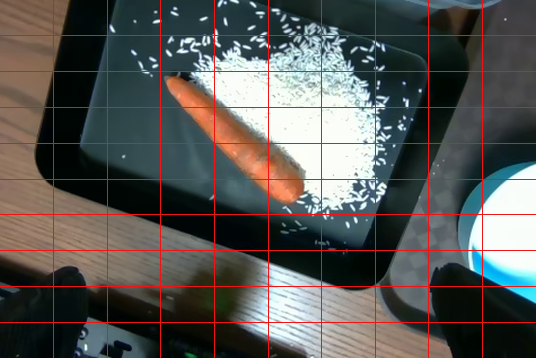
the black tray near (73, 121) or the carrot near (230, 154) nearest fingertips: the carrot
